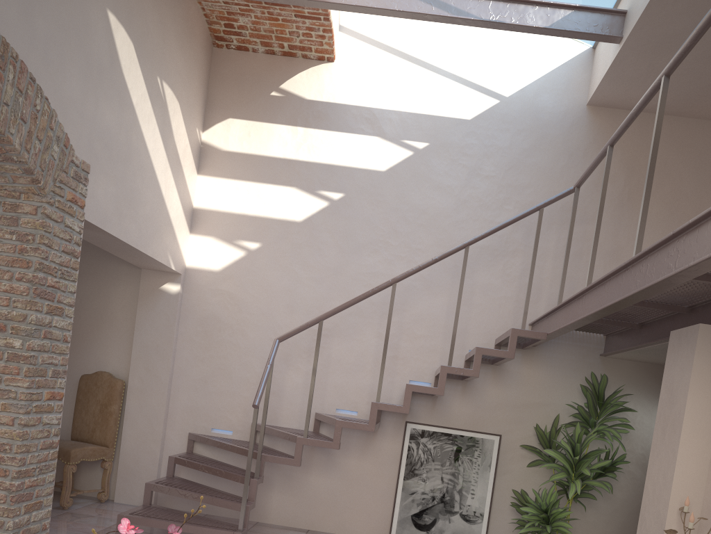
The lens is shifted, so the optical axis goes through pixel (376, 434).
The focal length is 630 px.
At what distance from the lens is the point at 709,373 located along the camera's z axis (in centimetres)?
357

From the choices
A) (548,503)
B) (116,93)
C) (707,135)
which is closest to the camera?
(116,93)

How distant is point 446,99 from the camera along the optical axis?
5.80 meters

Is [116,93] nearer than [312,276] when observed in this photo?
Yes

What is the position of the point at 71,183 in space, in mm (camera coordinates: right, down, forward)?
(-1892, -1558, 3904)

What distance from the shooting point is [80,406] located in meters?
5.99

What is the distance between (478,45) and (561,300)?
8.91ft

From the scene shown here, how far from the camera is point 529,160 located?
19.0ft

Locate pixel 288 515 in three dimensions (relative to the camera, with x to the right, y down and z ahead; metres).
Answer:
(-0.85, 0.77, 6.08)

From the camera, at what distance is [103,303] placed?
6.05 meters

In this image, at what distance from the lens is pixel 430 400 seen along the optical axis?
19.5ft

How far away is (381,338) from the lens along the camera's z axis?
19.5ft

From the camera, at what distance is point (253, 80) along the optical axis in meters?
5.88

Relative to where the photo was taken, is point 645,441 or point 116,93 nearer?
point 116,93

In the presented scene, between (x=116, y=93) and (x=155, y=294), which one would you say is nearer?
(x=116, y=93)

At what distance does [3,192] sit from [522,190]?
4207 millimetres

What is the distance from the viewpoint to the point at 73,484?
6.16 meters

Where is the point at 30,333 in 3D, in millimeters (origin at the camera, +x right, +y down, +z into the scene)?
(-2052, -603, 3727)

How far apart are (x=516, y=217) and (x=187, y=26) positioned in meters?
3.19

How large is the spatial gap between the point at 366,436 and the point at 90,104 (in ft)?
11.1

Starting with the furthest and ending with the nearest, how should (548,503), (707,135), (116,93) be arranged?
(707,135)
(548,503)
(116,93)

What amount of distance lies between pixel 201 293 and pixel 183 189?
0.92m

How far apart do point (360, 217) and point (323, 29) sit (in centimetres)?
158
